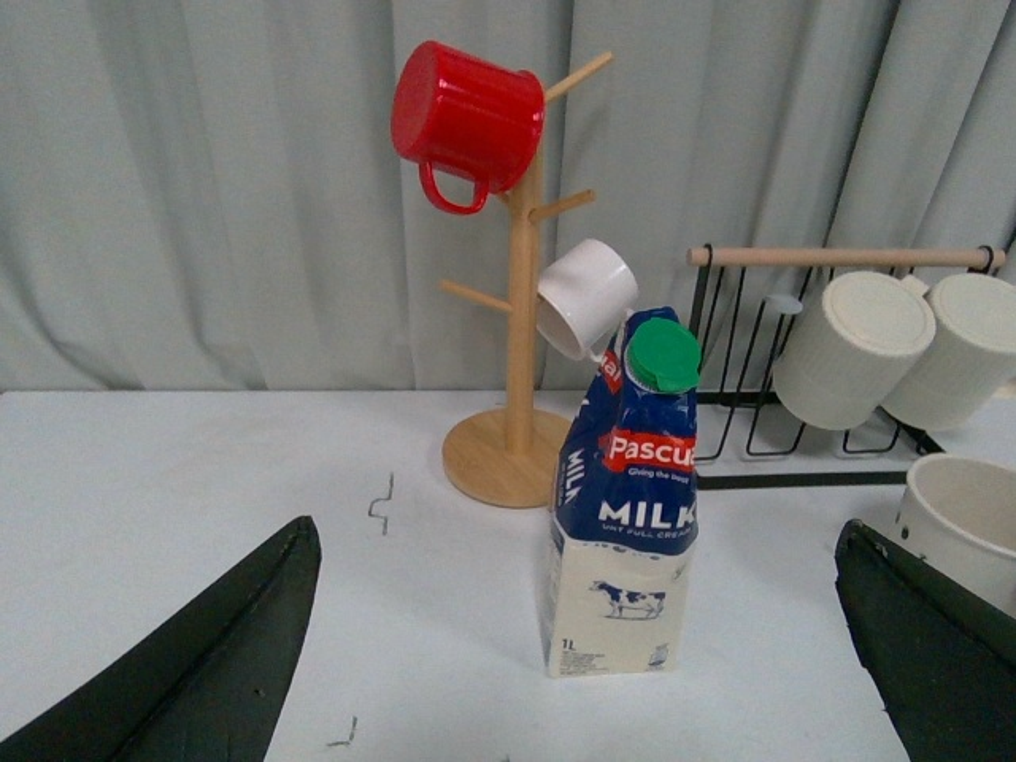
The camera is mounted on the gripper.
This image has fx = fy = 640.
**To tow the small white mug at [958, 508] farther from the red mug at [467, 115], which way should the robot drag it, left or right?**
right

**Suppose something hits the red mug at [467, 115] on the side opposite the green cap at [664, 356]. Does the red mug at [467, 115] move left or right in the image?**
right

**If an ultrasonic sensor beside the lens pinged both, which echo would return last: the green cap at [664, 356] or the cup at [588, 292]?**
the cup

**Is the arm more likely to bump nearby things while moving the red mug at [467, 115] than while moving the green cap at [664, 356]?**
yes

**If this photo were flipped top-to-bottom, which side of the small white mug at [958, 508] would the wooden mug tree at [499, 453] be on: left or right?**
left

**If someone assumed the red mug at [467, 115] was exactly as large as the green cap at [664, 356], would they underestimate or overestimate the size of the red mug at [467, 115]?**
underestimate

